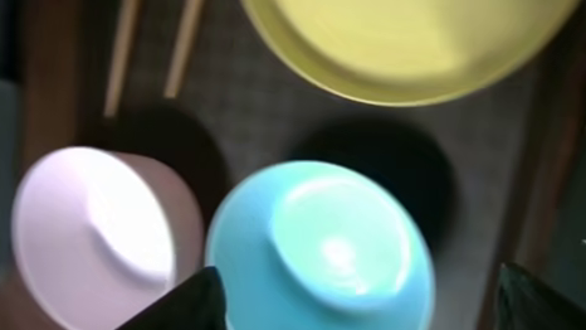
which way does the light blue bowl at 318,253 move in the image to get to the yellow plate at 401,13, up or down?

up

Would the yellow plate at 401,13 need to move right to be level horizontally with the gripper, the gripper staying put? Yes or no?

No

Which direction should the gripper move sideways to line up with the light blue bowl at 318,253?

left

